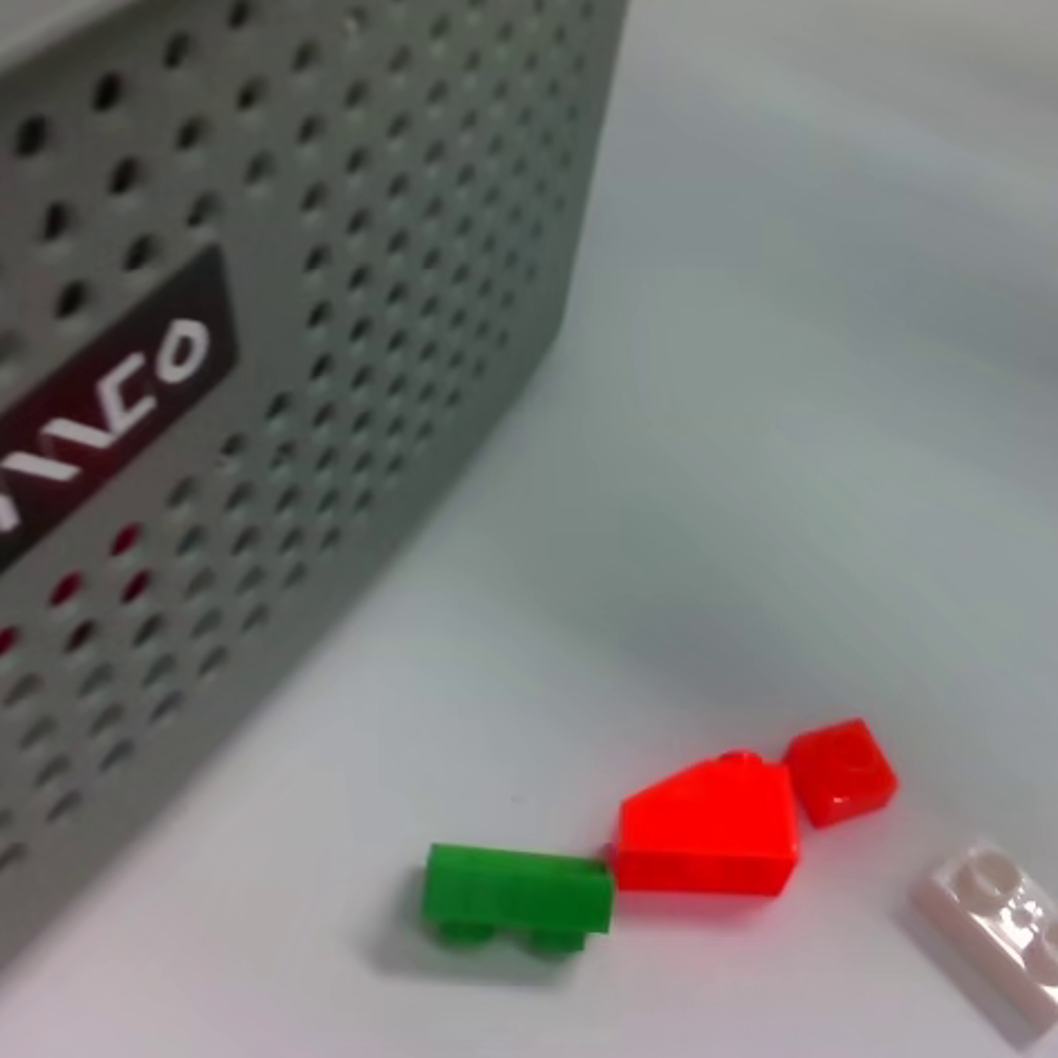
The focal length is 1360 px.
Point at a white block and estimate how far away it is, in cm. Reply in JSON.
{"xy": [1012, 940], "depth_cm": 23.8}
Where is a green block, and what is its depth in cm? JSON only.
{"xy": [518, 893], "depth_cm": 22.6}
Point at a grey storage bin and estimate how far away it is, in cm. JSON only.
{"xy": [240, 276], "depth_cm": 17.5}
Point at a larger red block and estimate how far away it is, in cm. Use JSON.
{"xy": [709, 830], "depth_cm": 23.7}
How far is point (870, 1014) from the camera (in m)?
0.235
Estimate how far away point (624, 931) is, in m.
0.238
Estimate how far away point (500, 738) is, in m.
0.258
